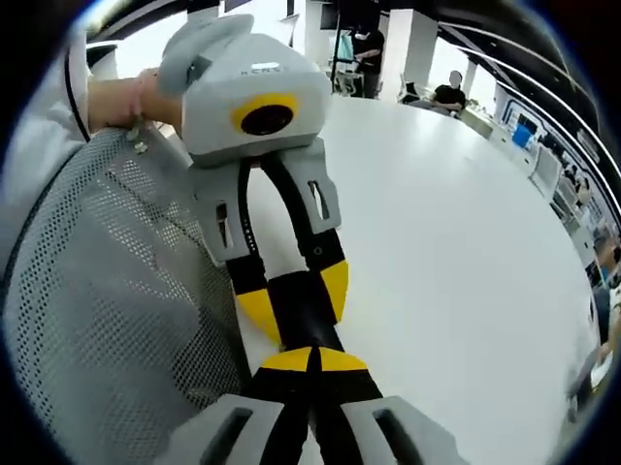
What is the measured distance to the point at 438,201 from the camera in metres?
0.26

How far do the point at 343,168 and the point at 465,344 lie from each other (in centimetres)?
27.5

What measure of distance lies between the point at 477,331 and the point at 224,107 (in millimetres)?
263

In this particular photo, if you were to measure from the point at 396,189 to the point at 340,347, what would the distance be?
22.4 cm

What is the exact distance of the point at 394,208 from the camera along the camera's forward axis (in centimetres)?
23.8

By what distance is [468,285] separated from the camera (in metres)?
0.18

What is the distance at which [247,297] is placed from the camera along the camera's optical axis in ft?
0.41

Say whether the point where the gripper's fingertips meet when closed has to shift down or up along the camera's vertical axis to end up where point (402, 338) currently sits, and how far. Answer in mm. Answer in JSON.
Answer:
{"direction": "down", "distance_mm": 20}

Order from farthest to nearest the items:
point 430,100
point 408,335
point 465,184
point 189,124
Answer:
1. point 430,100
2. point 465,184
3. point 408,335
4. point 189,124

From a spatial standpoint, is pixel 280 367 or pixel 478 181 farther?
pixel 478 181

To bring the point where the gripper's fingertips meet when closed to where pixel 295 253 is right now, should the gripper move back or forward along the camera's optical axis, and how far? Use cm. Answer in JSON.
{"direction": "forward", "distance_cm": 6.5}

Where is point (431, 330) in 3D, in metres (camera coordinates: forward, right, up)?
(0.151, 0.108, -0.074)

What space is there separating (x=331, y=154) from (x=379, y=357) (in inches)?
11.55

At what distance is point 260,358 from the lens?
134 mm

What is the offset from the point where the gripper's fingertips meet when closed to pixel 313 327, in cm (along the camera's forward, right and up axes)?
(1.1, -0.9, -0.1)

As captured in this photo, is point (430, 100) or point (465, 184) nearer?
point (465, 184)

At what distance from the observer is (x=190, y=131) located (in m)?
0.07

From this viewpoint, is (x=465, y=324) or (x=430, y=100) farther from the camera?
(x=430, y=100)

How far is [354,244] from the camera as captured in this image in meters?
0.20

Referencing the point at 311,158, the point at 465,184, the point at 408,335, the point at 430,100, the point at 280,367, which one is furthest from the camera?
the point at 430,100

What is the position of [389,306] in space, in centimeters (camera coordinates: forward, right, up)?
(16.5, 6.9, -5.1)

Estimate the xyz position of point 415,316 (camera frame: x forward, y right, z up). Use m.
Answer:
(0.160, 0.094, -0.061)

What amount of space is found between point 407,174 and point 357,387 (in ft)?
1.04

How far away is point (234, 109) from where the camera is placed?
6.1cm

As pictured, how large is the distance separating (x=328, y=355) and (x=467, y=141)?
0.81 m

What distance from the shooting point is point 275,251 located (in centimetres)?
19.3

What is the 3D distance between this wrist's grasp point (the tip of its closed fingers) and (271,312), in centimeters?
4.0
